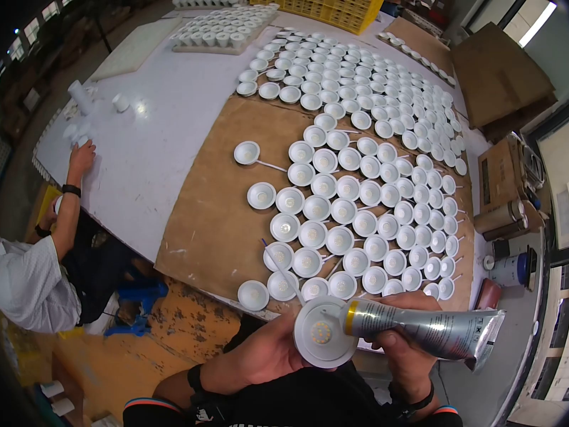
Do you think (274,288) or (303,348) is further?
(274,288)

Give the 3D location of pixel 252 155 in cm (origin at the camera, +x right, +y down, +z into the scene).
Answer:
(-8.9, -15.9, 58.1)

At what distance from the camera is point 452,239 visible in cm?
57.2

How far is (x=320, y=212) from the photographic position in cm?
55.7

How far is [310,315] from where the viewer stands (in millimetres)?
191

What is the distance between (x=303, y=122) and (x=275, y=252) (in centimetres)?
42.1

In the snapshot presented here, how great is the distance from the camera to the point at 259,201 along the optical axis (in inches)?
21.96

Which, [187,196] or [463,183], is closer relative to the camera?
[187,196]

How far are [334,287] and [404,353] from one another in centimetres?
38.5

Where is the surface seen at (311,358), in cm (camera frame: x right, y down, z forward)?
(2.2, 13.0, 16.4)

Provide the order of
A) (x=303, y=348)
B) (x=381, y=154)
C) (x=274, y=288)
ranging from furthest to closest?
(x=381, y=154), (x=274, y=288), (x=303, y=348)

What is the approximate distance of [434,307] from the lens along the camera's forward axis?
0.447ft

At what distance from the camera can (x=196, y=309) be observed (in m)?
1.17

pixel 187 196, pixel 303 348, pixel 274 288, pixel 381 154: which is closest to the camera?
pixel 303 348

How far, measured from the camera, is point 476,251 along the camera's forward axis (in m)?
0.61

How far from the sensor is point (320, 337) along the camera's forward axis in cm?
19.5

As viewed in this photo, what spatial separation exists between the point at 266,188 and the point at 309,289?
273 mm

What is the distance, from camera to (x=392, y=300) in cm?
15.2

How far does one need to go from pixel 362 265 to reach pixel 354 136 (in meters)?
0.43

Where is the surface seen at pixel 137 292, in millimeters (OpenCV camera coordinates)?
(-802, 424, 933)

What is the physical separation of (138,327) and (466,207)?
1.74 m

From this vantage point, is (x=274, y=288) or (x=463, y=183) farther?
(x=463, y=183)

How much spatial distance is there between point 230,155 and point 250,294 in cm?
38.3
